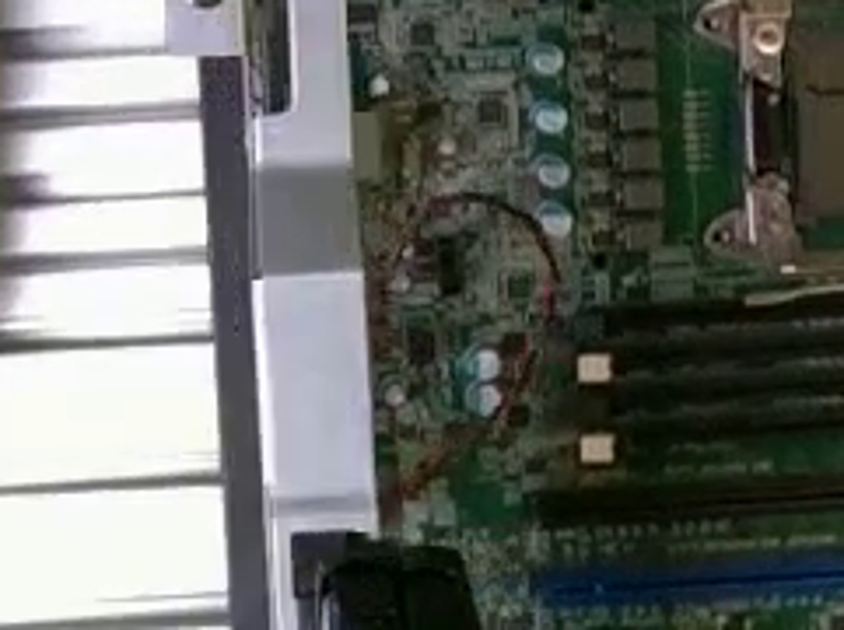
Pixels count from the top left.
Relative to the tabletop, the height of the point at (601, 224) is 1.9 cm.
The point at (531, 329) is 1.8 cm above the tabletop.
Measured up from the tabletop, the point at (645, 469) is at 1.9 cm.
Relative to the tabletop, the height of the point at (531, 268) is 1.8 cm.
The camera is 37.9 cm above the tabletop.
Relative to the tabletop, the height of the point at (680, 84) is 1.8 cm.
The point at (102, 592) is 0.0 cm above the tabletop.
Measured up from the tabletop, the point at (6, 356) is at 0.0 cm.
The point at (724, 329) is 2.0 cm above the tabletop.
